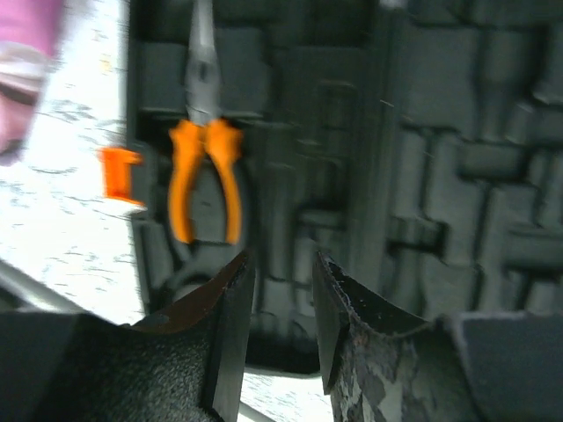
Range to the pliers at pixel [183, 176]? About 0.214 meters.
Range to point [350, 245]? About 0.210 meters.
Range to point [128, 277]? About 0.268 meters.
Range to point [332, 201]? About 0.207 meters.
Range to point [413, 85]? About 0.193 meters.
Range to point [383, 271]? About 0.214 meters.
